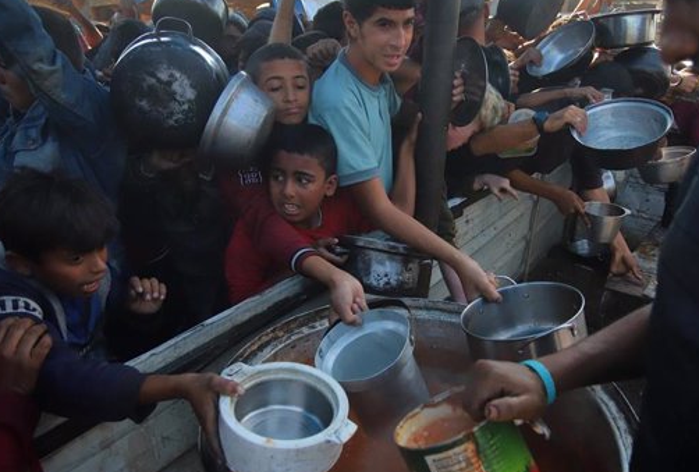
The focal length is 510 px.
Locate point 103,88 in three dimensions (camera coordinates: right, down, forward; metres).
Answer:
(-1.12, -0.68, 2.35)

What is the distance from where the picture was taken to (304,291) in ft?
7.26

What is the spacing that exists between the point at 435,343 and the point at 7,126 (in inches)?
80.8

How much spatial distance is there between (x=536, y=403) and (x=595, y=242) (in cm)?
367

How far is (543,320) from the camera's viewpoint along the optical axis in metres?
2.11

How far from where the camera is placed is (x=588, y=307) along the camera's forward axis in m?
4.35

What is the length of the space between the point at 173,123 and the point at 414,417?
1629 millimetres

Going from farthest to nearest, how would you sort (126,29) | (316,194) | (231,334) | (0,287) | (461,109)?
(126,29), (461,109), (316,194), (231,334), (0,287)

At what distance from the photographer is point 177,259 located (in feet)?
8.64

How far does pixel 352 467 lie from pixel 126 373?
0.96 metres

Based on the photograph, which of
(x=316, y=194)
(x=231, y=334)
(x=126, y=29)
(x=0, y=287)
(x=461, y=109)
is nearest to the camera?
(x=0, y=287)

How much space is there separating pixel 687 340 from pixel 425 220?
184 cm

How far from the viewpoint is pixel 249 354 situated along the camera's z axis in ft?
6.07

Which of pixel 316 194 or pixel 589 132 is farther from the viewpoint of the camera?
pixel 589 132

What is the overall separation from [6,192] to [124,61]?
0.87 m

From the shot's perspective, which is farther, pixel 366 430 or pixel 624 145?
pixel 624 145

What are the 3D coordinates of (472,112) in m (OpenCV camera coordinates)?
(0.74, -0.74, 2.96)

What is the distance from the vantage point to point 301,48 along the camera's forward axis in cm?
338

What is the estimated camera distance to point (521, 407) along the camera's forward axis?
1128mm

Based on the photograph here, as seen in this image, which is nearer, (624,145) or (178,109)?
(178,109)

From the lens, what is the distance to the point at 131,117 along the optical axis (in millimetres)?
2217

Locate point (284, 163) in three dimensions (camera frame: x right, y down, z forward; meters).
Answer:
(-0.29, -0.33, 2.33)

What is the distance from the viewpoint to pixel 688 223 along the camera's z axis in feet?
2.73
